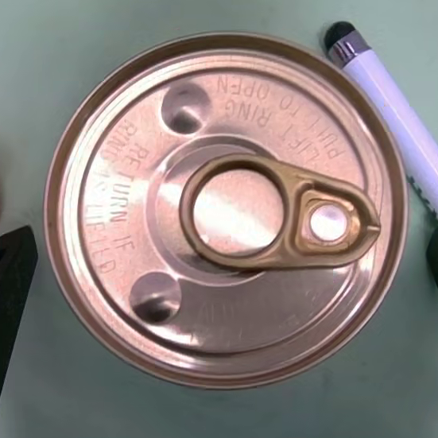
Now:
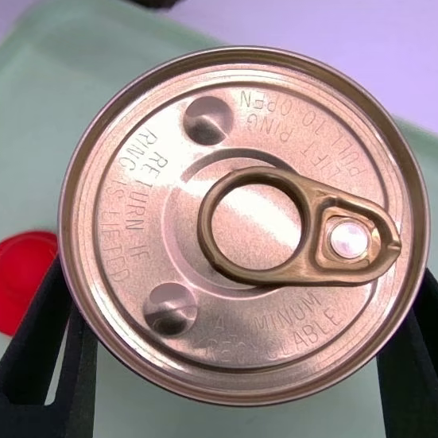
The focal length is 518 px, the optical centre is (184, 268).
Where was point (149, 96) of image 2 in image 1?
moved
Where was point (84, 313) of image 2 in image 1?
on the gripper
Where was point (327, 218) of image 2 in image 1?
moved
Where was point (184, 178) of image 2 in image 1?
moved
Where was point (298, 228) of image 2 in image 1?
moved
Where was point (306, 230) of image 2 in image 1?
moved
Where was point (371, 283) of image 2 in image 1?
moved
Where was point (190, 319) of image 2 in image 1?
moved
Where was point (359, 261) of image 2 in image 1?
moved
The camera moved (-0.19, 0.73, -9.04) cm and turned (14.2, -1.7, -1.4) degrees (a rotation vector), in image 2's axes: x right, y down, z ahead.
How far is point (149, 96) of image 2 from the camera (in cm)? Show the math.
Same point in image 1: it moved, so can't triangulate
Estimated depth ≈ 10.1 cm
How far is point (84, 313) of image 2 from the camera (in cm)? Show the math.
Same point in image 1: it moves with the camera, so can't triangulate
Estimated depth ≈ 9.4 cm
